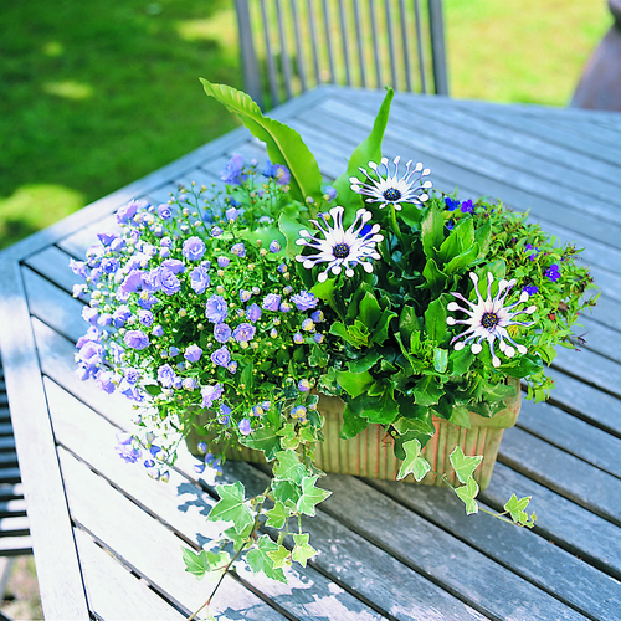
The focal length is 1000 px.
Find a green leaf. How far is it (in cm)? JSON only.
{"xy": [364, 157], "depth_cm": 93.4}
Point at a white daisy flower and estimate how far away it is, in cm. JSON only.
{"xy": [489, 318], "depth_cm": 78.7}
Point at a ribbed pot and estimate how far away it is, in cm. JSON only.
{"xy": [380, 446], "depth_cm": 89.8}
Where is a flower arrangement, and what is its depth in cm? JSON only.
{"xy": [317, 323], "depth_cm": 86.8}
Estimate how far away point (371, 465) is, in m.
0.92
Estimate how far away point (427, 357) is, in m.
0.80
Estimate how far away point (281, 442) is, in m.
0.83
